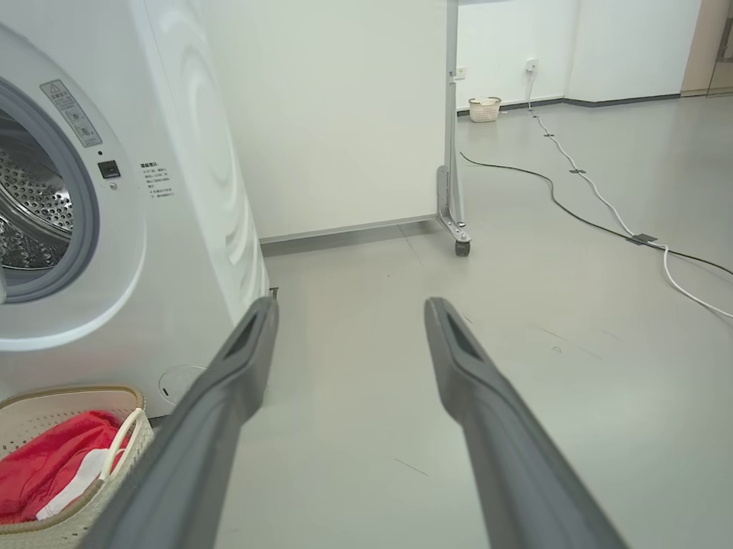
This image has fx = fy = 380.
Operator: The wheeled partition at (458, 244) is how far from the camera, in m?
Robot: 1.205 m
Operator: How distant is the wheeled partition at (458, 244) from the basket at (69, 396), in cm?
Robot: 105.6 cm
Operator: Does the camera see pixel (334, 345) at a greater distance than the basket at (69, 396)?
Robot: Yes
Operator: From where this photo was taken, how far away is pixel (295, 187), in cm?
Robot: 120.2 cm
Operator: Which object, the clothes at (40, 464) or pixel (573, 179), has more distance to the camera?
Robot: Pixel (573, 179)
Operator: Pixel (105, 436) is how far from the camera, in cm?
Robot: 54.3 cm
